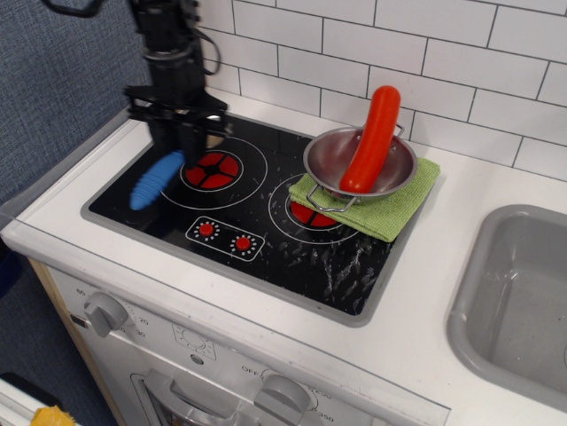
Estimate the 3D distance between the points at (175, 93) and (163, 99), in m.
0.016
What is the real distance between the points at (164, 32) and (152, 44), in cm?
1.5
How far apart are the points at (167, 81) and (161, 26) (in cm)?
4.5
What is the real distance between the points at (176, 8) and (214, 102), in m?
0.080
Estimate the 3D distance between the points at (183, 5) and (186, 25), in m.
0.017
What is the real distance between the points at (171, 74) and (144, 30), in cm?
3.8
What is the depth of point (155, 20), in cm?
41.5
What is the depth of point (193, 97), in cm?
46.6
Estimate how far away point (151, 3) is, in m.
0.420
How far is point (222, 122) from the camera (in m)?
0.461
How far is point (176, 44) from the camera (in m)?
0.425
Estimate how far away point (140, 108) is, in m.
0.490
